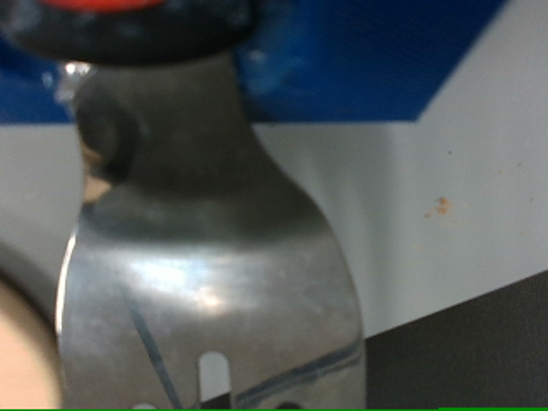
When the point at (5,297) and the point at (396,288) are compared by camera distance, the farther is the point at (396,288).
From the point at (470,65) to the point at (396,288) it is 7 centimetres.
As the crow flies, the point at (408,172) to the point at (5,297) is 11 centimetres.
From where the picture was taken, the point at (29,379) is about 14 centimetres away.
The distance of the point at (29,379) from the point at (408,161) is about 12 centimetres.
